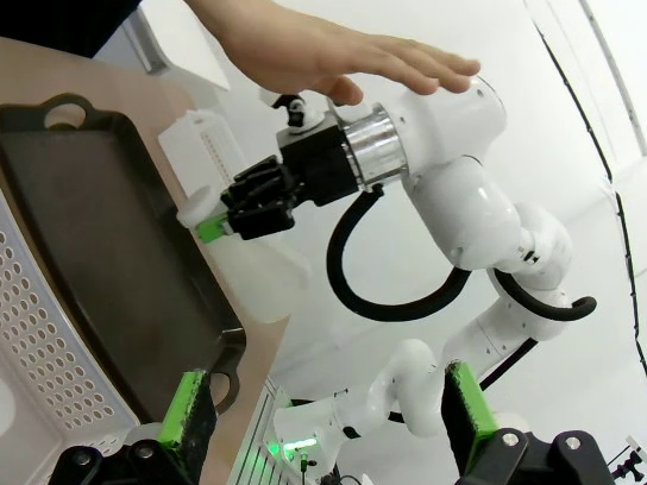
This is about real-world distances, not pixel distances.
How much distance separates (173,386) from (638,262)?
1.880 m

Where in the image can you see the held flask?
(257, 274)

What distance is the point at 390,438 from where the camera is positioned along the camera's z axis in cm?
176.6

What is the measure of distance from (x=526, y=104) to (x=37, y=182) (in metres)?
1.521

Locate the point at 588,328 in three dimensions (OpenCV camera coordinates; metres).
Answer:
(1.153, 0.371, 1.610)

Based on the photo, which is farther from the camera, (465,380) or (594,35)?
(594,35)

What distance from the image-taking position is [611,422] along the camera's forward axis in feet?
5.646

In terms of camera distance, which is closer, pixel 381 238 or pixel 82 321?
pixel 82 321

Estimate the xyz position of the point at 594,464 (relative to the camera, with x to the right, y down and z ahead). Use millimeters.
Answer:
(64, 52, 77)

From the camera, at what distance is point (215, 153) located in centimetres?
87.7

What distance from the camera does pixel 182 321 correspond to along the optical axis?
51.4cm

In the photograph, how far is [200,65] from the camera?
3.726 feet

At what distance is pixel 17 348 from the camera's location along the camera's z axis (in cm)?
25.5

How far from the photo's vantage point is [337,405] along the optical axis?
104.0cm

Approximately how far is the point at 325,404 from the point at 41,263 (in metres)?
0.867

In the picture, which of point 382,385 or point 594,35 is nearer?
point 382,385

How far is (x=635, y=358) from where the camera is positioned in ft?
5.365

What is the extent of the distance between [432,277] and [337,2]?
3.462 feet
